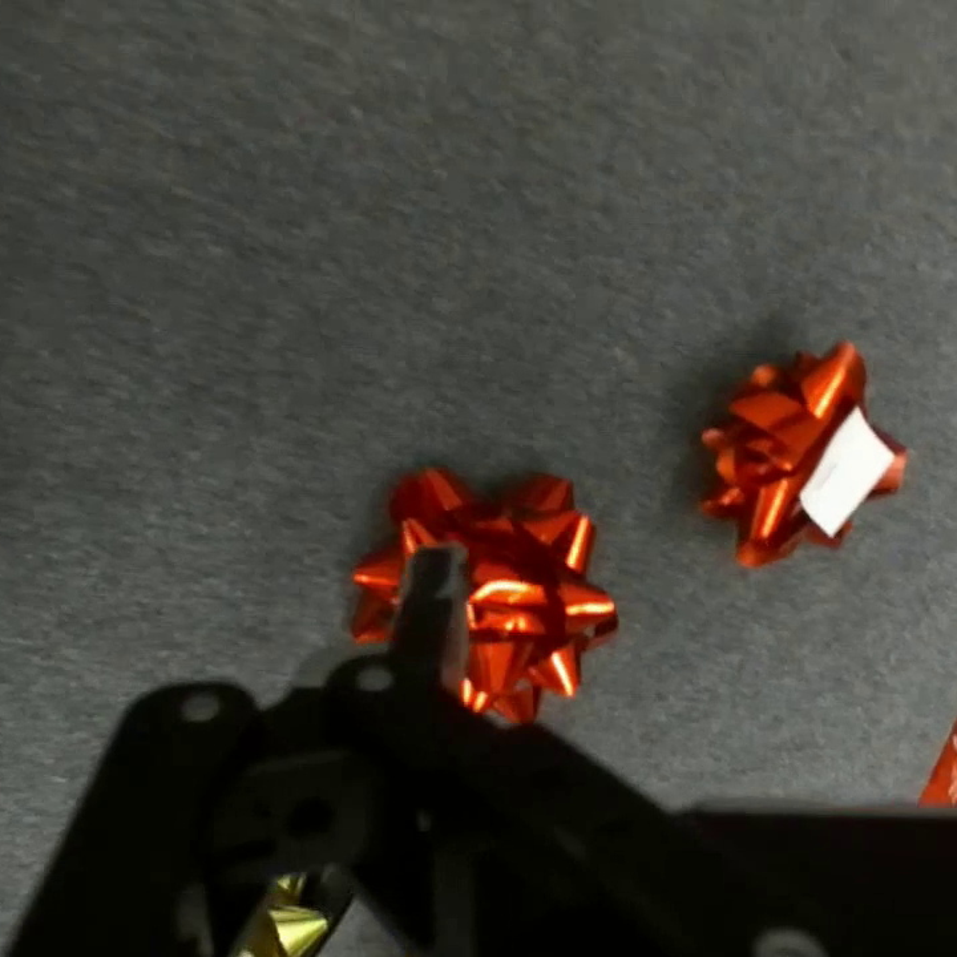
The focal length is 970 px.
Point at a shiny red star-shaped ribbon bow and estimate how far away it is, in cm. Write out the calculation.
Location: (787, 410)
Endpoints: (783, 368), (783, 556)
Span in pixels = 556 - 368 = 188 px
Physical span ~ 5.3 cm
Distance = focal length * physical span / span in pixels = 970 * 5.3 / 188 = 27.3 cm
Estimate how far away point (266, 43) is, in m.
0.199
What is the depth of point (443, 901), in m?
0.098
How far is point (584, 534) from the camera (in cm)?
25.7
